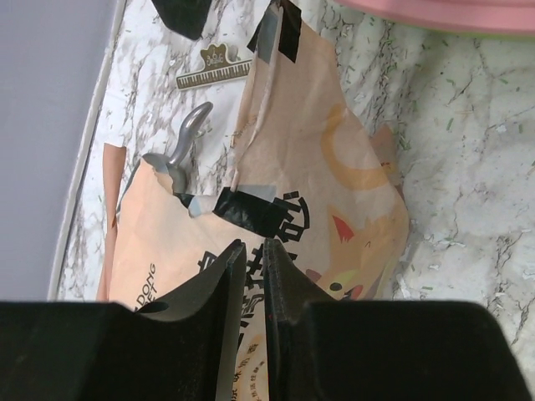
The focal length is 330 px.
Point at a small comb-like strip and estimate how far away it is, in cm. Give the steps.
Pixel: (213, 67)
Edge pixels: (208, 47), (216, 82)
Apparent span = √((216 − 208)² + (82 − 47)²) = 36 px
Actual span ≈ 4.2 cm
Depth = focal length × actual span / apparent span = 330 × 4.2 / 36 = 38.5 cm
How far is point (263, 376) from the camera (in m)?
0.206
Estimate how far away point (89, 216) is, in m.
0.572
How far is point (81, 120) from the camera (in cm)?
57.7
